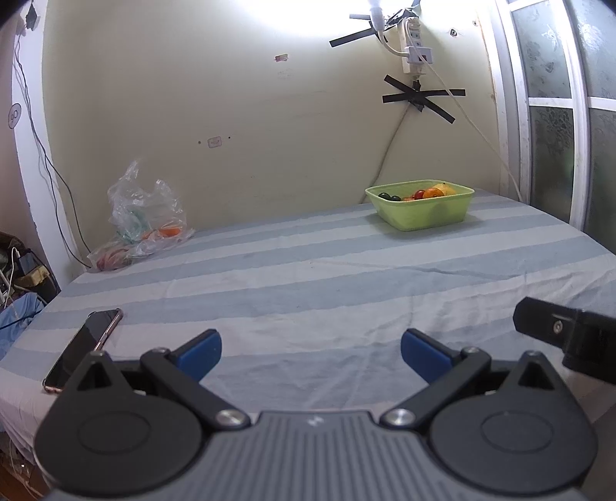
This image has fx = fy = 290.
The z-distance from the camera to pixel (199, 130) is 59.1 centimeters.
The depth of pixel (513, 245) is 34.3 centimeters.
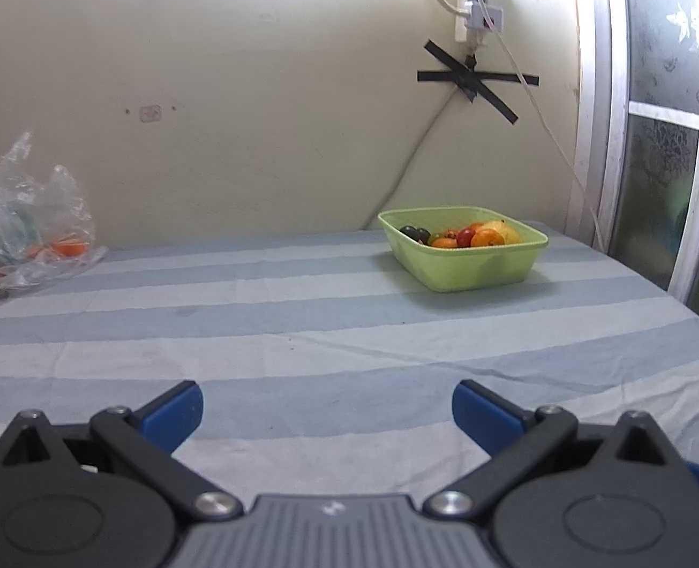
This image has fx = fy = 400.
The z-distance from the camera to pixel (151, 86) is 48.7 centimeters.
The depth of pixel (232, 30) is 47.7 centimeters.
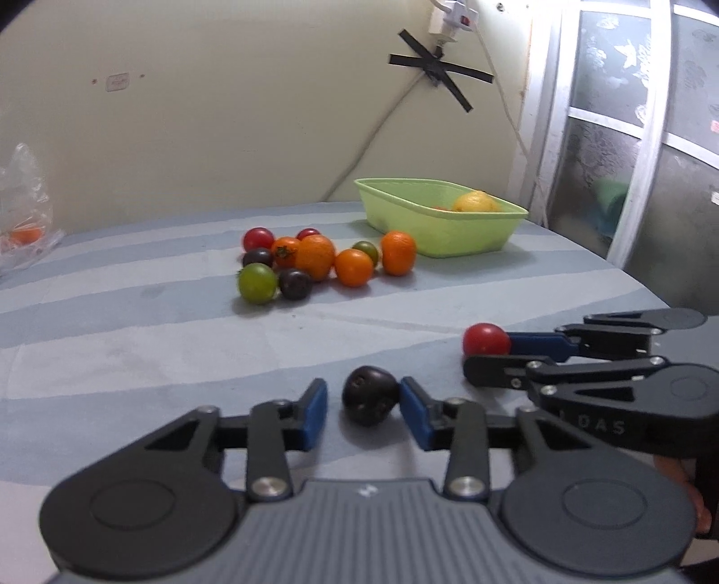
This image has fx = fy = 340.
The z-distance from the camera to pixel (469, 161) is 59.7 centimeters.
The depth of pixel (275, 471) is 6.4 centimeters.
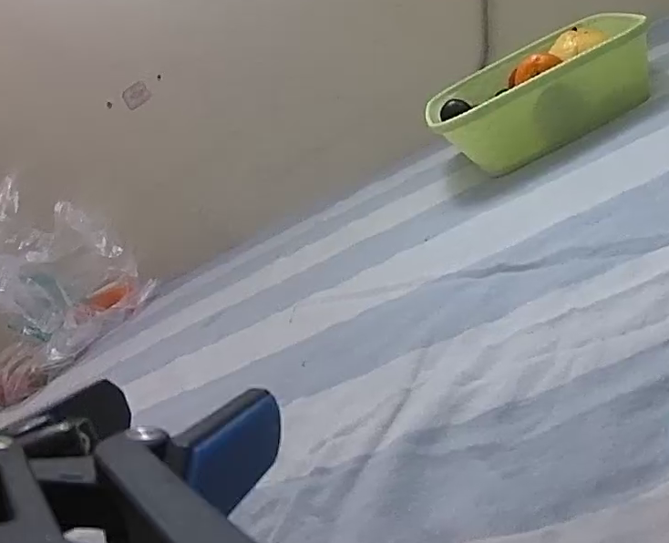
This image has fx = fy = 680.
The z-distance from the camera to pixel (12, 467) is 8.4 centimeters.
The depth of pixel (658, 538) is 16.4 centimeters.
